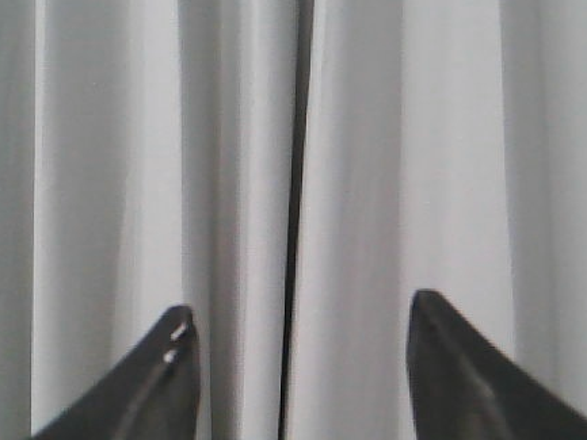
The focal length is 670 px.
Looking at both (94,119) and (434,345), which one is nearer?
(434,345)

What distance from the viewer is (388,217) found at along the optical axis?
69.6 centimetres

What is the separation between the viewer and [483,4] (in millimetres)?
651

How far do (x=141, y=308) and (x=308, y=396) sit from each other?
192 millimetres

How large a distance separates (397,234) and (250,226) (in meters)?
0.155

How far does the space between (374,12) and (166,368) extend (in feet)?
2.071

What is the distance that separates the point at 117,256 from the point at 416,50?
1.261 feet

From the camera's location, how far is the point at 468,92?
66.5cm

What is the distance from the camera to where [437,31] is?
0.674 meters

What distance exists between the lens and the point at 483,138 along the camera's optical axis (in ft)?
2.173

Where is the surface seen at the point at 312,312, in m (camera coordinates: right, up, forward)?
(0.019, -0.091, 0.674)

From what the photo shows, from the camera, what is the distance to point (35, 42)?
0.693m

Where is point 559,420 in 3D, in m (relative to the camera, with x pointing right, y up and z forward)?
(0.029, -0.022, 0.076)

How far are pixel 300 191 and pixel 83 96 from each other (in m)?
0.246

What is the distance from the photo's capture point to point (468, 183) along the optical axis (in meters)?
0.673

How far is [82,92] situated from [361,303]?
1.185ft

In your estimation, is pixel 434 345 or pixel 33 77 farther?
pixel 33 77

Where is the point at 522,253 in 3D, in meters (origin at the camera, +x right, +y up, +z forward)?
(0.228, -0.033, 0.673)

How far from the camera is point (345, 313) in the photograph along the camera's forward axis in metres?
0.685

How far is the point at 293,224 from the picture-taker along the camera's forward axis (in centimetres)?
69.4
